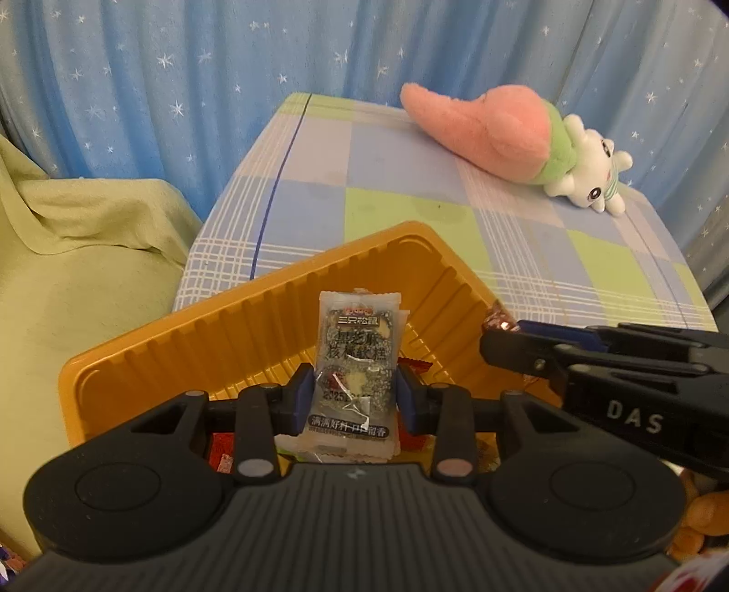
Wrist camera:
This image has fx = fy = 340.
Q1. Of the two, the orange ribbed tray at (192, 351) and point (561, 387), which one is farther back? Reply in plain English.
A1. Of the two, the orange ribbed tray at (192, 351) and point (561, 387), the farther is the orange ribbed tray at (192, 351).

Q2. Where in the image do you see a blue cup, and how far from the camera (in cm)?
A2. I'd need a view that shows the blue cup, and this one doesn't.

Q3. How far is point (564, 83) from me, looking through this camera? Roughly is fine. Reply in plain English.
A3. Point (564, 83) lies at roughly 47cm from the camera.

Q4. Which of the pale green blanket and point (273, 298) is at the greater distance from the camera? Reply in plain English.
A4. Between the pale green blanket and point (273, 298), the object deeper in the scene is the pale green blanket.

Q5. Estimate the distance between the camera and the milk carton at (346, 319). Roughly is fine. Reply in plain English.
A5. I'd need a view that shows the milk carton, and this one doesn't.

